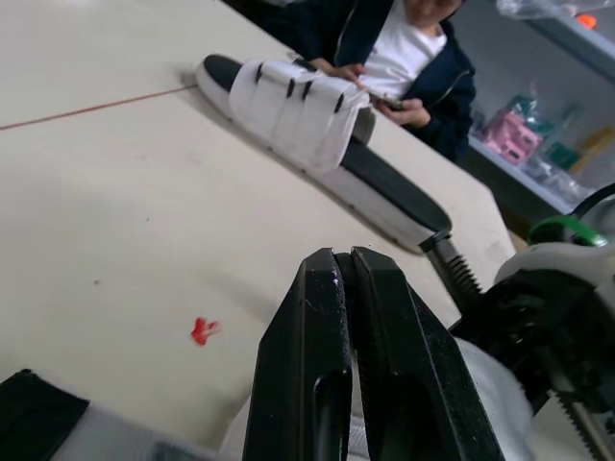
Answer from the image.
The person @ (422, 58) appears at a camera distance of 108 cm.
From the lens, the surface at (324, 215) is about 29 cm away.
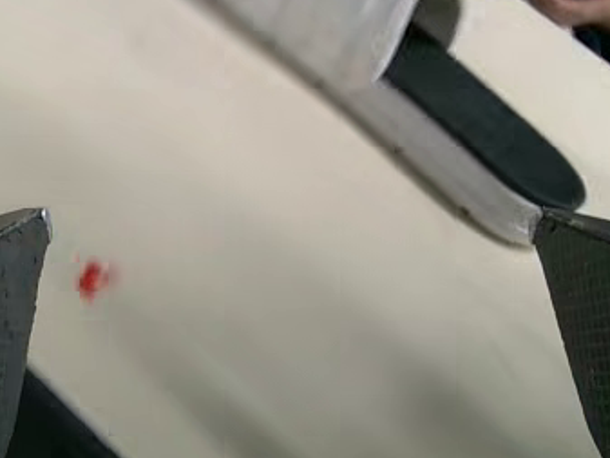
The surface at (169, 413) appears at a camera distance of 20 cm.
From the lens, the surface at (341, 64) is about 35 cm away.
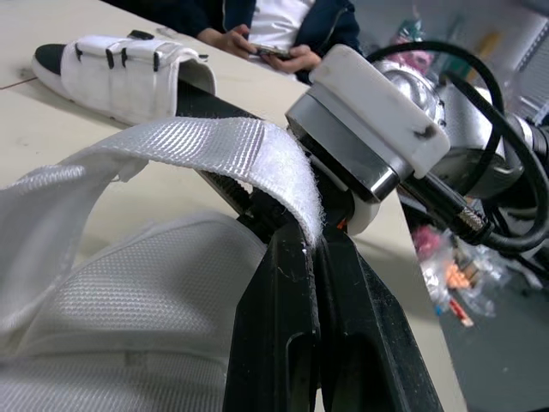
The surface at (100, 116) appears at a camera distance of 31 cm.
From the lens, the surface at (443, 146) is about 10 cm away.
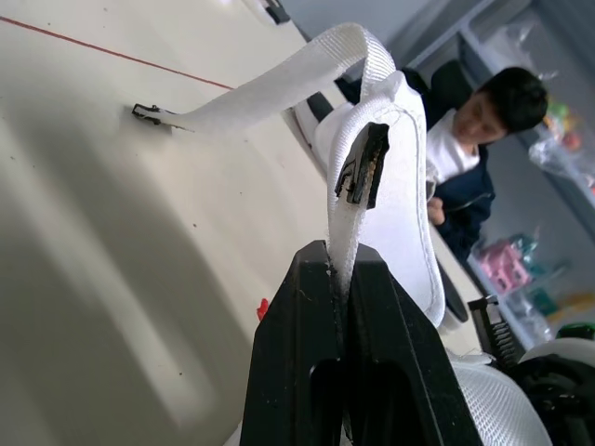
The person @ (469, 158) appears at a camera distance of 116 cm.
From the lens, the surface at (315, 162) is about 33 cm away.
